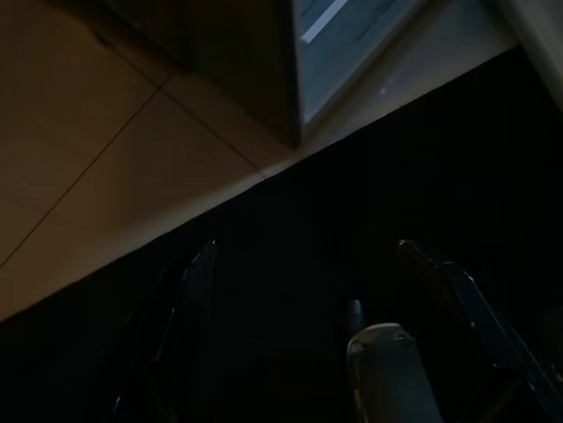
The z-distance from the camera to the surface at (406, 81) is 651 millimeters.
From the viewpoint of this photo, the surface at (290, 159) is 651 millimeters away.
The estimated depth of the surface at (76, 92) from the camera is 754 millimeters.
The camera is separated from the surface at (218, 212) by 653 millimeters.
